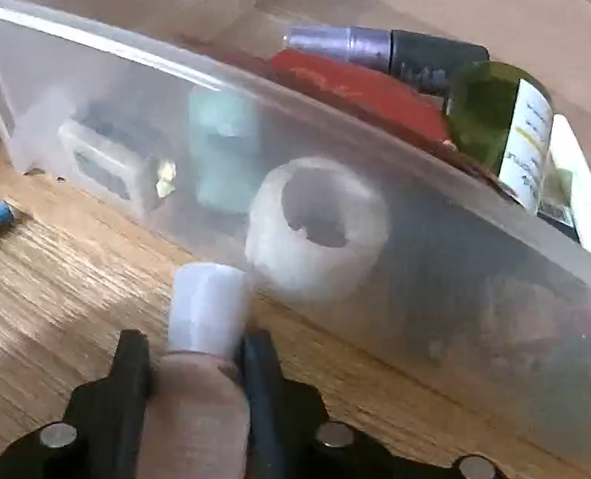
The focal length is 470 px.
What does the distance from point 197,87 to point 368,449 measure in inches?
2.87

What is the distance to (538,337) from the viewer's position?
91 millimetres

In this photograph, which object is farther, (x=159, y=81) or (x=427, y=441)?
(x=427, y=441)

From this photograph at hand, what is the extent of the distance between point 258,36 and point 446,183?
174 mm

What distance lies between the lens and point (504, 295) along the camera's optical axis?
87mm

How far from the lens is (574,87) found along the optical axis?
0.188 m

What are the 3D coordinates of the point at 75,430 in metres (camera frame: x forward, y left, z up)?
(0.072, 0.037, -0.035)

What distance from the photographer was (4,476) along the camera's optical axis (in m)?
0.058

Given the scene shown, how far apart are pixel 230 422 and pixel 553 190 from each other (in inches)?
6.66

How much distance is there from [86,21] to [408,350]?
114mm

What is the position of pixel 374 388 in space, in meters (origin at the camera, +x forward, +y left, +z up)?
(0.132, -0.024, -0.043)

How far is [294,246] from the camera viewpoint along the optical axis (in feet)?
0.369

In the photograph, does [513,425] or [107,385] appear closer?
[107,385]

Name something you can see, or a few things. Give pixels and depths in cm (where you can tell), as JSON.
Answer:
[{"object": "clear bin", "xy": [121, 60]}, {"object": "pale tube", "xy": [190, 456], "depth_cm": 9.1}]

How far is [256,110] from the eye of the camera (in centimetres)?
8.1

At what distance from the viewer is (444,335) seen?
110 mm

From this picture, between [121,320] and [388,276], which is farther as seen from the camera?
[121,320]

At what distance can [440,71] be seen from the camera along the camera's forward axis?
178 millimetres
